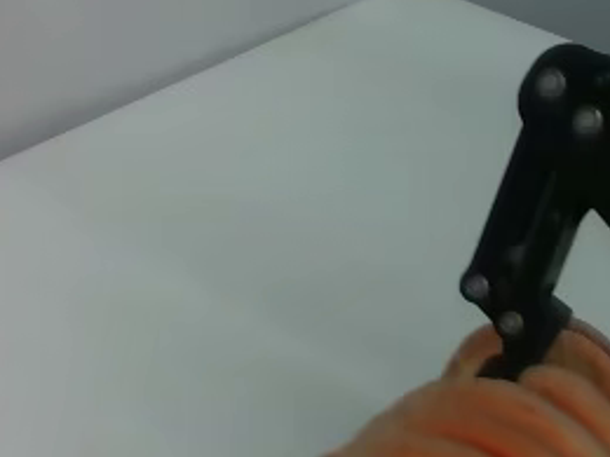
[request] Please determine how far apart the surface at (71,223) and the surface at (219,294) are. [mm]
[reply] About 65 mm.
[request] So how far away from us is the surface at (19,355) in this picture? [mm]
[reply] About 457 mm.
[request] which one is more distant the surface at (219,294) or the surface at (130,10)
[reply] The surface at (130,10).
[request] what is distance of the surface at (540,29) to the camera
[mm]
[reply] About 848 mm.
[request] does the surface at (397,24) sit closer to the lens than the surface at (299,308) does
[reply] Nope.
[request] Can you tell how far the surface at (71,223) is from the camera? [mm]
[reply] About 535 mm.
